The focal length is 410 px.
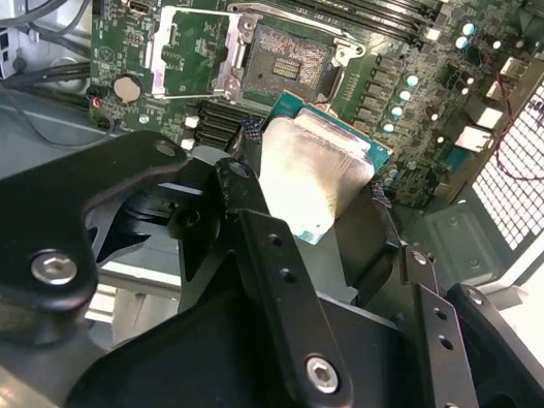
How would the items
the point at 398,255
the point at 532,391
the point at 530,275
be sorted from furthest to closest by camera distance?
the point at 530,275 → the point at 398,255 → the point at 532,391

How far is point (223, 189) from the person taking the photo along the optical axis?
0.103 meters

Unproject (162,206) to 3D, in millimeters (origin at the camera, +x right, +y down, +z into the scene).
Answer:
(-28, 0, 105)

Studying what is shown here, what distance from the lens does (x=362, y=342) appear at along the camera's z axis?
0.081m

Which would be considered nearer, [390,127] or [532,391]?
[532,391]

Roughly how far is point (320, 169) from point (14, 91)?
0.303 metres

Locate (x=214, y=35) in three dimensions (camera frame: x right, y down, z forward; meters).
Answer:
(-0.042, -0.121, 0.293)

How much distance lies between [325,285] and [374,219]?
151 mm

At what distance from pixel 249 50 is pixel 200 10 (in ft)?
0.138

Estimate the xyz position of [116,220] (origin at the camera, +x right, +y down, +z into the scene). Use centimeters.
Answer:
(-3.8, 0.4, 10.1)

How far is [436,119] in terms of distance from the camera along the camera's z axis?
0.321m

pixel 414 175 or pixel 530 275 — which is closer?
pixel 530 275

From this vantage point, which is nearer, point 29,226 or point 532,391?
point 29,226

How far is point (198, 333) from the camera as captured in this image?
6.9cm

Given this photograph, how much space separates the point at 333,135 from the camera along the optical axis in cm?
13.8

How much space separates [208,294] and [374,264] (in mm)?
56

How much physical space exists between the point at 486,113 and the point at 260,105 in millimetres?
168

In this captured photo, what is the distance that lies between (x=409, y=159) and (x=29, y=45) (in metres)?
0.320

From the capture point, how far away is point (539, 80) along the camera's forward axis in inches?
10.56

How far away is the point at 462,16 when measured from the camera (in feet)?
0.909

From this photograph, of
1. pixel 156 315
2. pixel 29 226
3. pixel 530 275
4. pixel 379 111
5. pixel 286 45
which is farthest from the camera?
pixel 156 315

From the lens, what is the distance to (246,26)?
281 millimetres

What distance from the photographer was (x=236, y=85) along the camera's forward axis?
309mm
